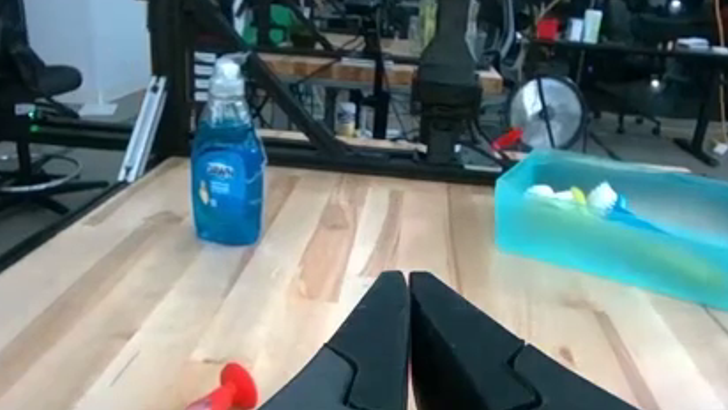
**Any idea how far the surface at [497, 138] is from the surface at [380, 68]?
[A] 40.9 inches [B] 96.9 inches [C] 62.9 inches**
[A]

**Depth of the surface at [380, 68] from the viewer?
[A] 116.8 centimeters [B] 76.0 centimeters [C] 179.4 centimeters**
[C]

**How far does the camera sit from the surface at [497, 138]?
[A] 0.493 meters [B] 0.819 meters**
[B]

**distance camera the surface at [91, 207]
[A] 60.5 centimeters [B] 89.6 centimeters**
[A]

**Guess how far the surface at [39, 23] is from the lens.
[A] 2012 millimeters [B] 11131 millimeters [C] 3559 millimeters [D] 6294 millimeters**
[C]

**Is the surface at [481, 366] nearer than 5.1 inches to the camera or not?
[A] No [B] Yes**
[B]

